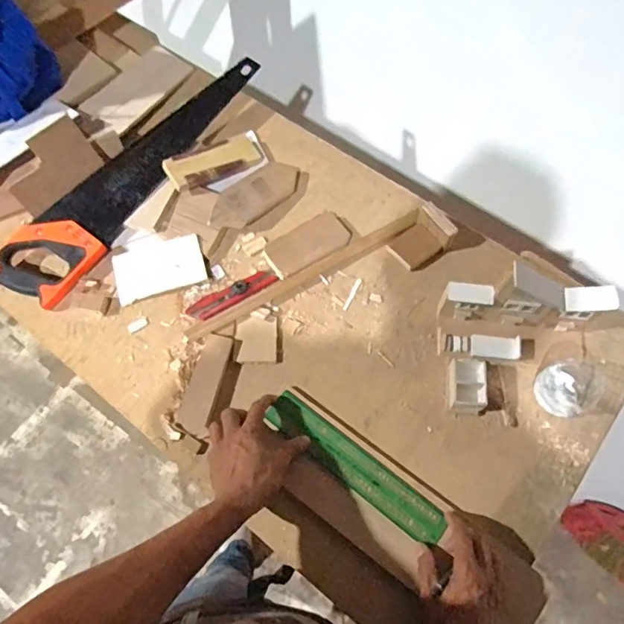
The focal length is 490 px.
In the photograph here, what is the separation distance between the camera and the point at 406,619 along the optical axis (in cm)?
50.1

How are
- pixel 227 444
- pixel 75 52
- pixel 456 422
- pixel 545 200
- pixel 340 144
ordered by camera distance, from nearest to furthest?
pixel 227 444 → pixel 456 422 → pixel 75 52 → pixel 545 200 → pixel 340 144

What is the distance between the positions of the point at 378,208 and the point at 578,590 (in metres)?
1.139

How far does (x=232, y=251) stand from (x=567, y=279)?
0.491m

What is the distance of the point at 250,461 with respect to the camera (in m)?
0.537

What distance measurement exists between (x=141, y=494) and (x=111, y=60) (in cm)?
107.8

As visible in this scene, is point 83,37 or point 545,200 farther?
point 545,200

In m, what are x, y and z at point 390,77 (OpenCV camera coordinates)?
(0.171, -0.510, 1.069)

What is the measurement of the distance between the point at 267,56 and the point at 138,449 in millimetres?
1086

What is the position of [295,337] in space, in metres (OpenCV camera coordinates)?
(-0.022, 0.036, 0.682)

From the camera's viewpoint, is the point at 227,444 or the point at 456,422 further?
the point at 456,422

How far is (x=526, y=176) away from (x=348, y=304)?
56.1cm

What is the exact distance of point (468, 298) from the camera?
2.083 feet

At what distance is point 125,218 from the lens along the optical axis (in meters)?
0.733

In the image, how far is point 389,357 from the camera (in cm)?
67.3

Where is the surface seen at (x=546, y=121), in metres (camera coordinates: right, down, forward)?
(0.454, -0.369, 0.953)

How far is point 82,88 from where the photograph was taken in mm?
790

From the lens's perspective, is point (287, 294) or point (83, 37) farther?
point (83, 37)

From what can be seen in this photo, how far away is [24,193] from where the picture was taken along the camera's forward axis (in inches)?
28.48

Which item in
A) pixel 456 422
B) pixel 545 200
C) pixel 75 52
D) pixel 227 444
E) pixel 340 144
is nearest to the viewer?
pixel 227 444

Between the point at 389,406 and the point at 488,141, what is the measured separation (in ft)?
2.124

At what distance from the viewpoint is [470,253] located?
2.423 ft

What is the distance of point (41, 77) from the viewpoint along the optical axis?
2.454ft
